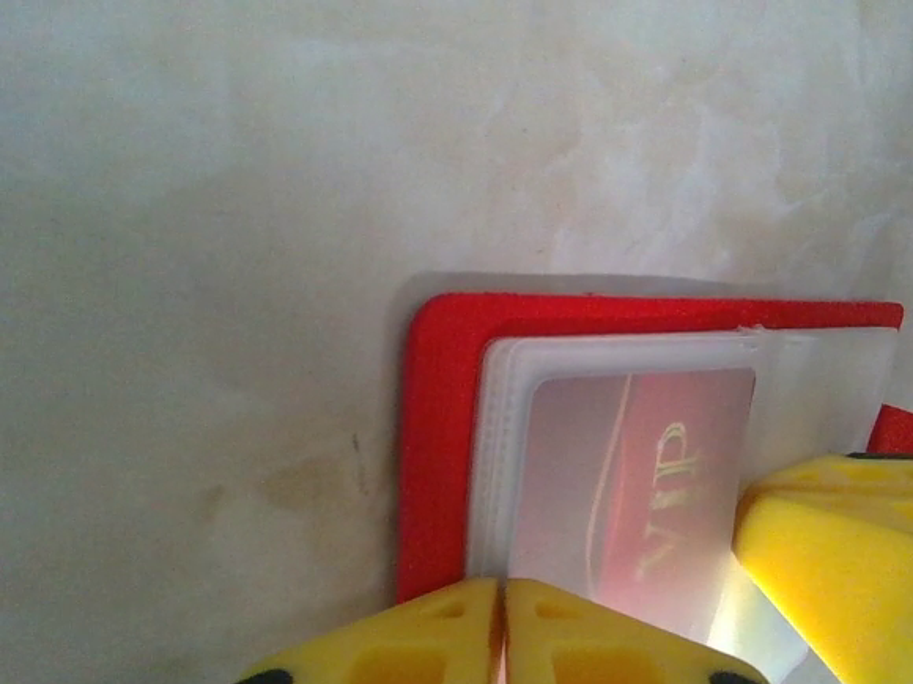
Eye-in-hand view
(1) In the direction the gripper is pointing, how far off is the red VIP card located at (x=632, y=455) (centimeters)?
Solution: Looks like 1.9 centimeters.
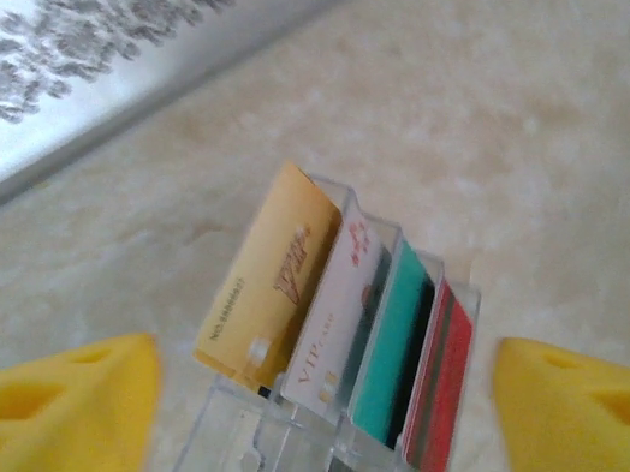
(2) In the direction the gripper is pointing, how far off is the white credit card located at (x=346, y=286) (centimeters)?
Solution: Looks like 9.9 centimeters.
